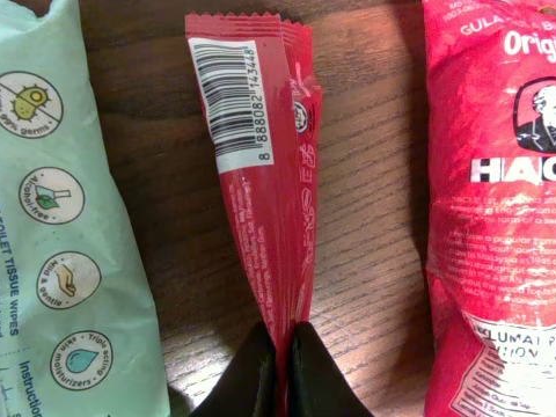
- Camera-to-surface at (143, 280) range? A rough figure will do. Don't use digits.
- nine centimetres
- How far off is the surface at (64, 328) from the surface at (480, 261)? A rough figure will do. Don't use digits.
- ten centimetres
- Which lies at a shorter distance from the camera: the surface at (229, 172) or the surface at (192, 300)?
- the surface at (229, 172)
- What's the as-the-crow-flies distance from the surface at (192, 300) to the surface at (103, 232)? A rough figure will do. Don't use digits.
- three centimetres
